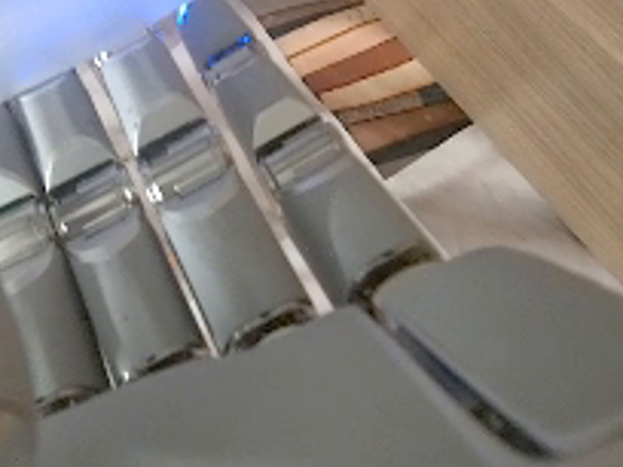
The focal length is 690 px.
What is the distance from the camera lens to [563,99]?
419 mm

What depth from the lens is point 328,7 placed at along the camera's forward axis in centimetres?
59.6

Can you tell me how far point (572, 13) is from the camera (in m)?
0.367

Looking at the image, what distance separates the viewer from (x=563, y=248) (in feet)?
1.658

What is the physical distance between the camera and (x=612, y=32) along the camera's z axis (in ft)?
1.154

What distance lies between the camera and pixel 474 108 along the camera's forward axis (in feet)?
1.730

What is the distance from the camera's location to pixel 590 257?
501 mm

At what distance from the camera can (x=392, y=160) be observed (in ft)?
1.777
